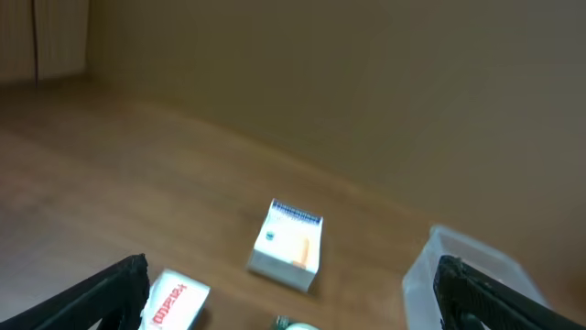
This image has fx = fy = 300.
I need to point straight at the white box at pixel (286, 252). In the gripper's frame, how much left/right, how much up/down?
Left: 0.9 centimetres / down: 17.1 centimetres
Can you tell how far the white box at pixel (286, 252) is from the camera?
34.7 centimetres
